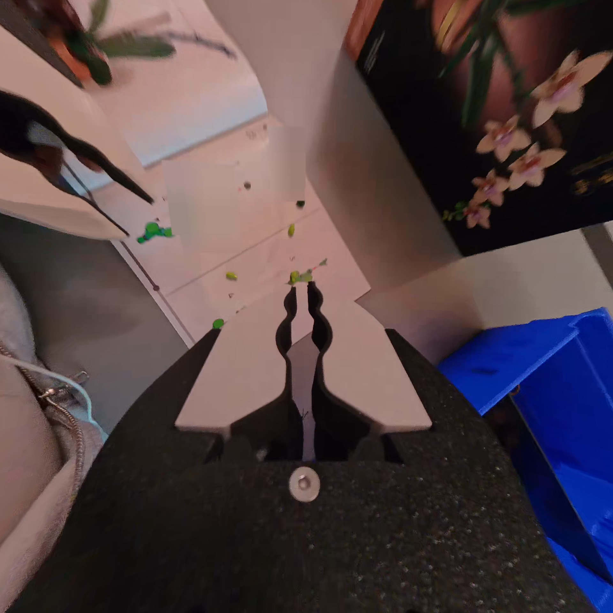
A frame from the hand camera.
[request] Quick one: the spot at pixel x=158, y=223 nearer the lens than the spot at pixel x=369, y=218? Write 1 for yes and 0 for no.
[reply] 1
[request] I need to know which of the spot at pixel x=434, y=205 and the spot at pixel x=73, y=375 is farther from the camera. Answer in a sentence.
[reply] Of the spot at pixel x=434, y=205 and the spot at pixel x=73, y=375, the more remote from the camera is the spot at pixel x=434, y=205.
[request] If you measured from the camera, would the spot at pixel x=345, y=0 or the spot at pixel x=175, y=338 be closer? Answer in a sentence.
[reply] Comparing the spot at pixel x=345, y=0 with the spot at pixel x=175, y=338, the nearer to the camera is the spot at pixel x=175, y=338.
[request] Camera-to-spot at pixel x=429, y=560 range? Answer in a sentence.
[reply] The depth of the spot at pixel x=429, y=560 is 4.1cm.
